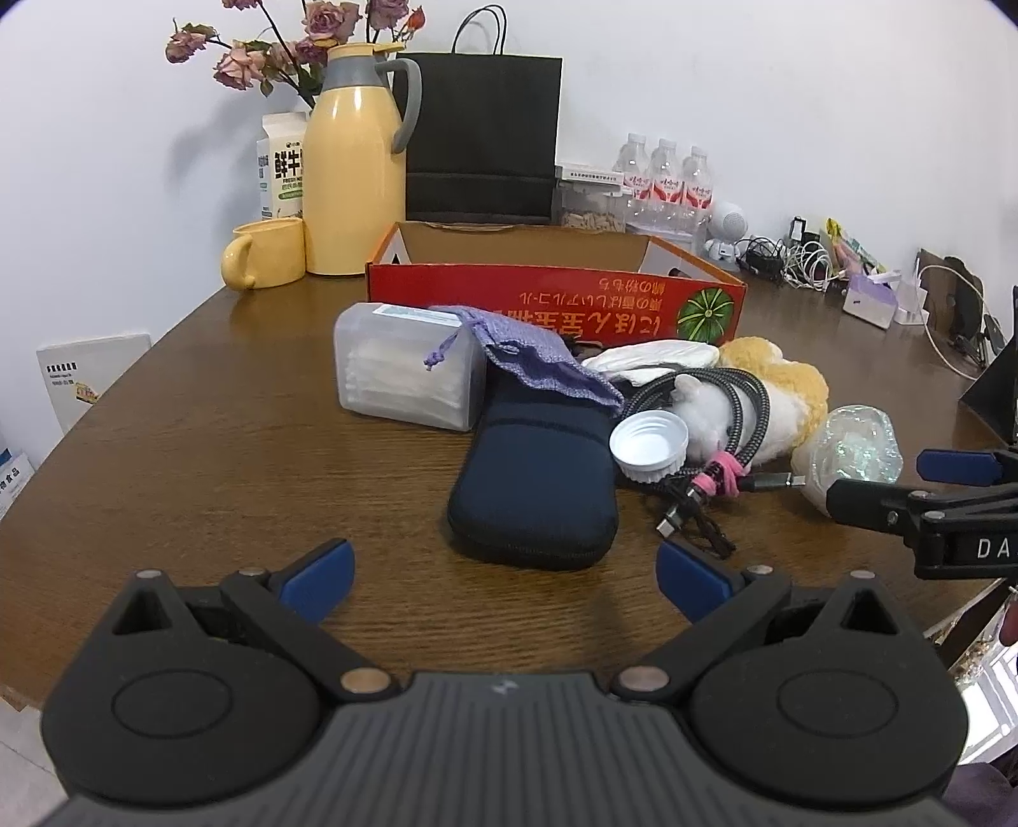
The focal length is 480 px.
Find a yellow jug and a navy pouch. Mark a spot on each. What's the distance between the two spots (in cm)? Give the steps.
Yellow jug: at (355, 138), depth ≈ 47.8 cm
Navy pouch: at (532, 500), depth ≈ 19.8 cm
Gap across the image ≈ 42.5 cm
Depth gap = 47.8 − 19.8 = 28.0 cm
Straight-line distance = √(gap across the image² + depth gap²) = √(42.5² + 28.0²) = 50.9 cm
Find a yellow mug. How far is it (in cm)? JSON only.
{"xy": [263, 254], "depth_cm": 50.8}
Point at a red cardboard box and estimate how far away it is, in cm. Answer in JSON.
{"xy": [606, 288], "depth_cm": 36.7}
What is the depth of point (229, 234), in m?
0.74
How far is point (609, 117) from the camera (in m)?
0.71
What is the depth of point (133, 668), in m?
0.05
